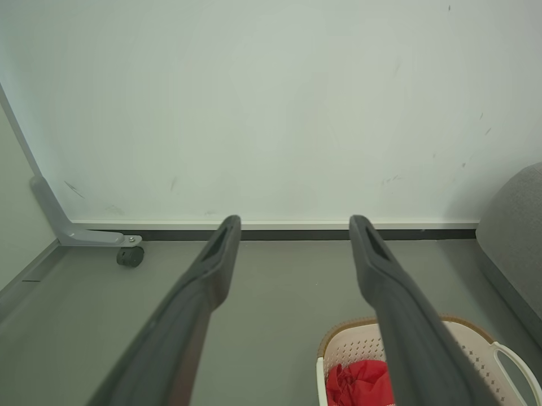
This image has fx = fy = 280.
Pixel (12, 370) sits 502 millimetres from the camera.
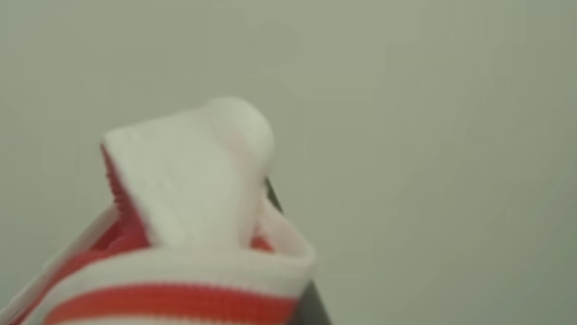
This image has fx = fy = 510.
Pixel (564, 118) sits 680 millimetres from the camera.
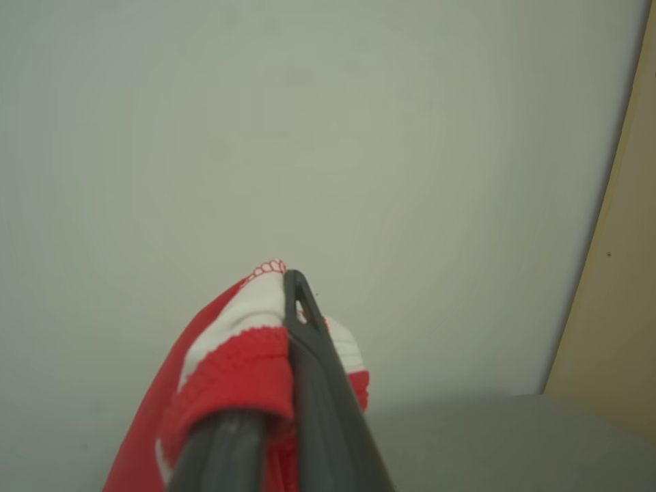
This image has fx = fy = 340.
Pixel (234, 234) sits 545 millimetres from the camera.
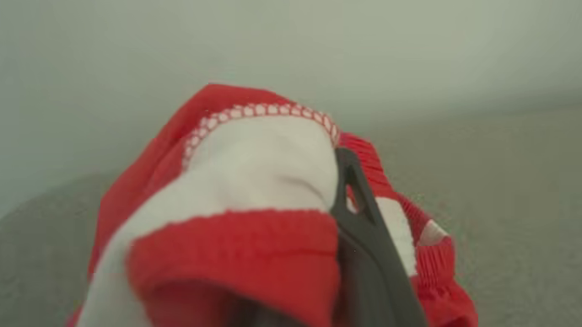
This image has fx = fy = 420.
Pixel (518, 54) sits 467 millimetres from the camera.
